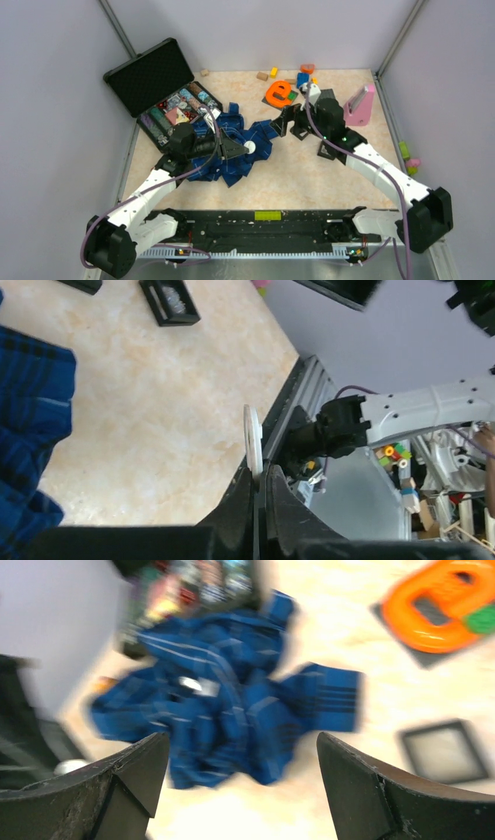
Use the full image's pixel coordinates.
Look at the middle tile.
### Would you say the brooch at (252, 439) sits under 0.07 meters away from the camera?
no

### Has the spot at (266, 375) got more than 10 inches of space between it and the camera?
yes

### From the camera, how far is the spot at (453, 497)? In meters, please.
3.286 meters

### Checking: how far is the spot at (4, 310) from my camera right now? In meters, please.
0.316 meters

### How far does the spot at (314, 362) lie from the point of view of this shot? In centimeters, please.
80.8 centimeters

